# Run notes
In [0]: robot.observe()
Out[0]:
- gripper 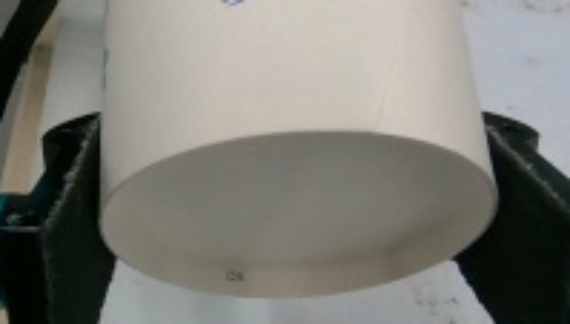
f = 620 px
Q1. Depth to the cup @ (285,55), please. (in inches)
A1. 2.5 inches

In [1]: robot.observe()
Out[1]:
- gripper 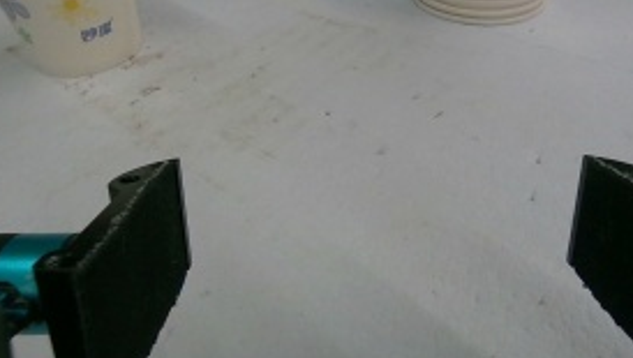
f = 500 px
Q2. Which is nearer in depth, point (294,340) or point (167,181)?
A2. point (167,181)

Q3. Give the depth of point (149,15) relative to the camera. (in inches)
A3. 11.2 inches

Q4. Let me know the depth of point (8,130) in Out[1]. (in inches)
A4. 8.3 inches

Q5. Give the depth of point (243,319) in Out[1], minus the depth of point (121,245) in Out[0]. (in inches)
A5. 2.3 inches

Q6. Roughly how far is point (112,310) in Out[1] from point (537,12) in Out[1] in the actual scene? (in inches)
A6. 10.0 inches

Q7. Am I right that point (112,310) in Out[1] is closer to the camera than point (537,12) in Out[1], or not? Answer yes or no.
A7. yes

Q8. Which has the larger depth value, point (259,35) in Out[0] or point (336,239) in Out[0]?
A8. point (336,239) in Out[0]

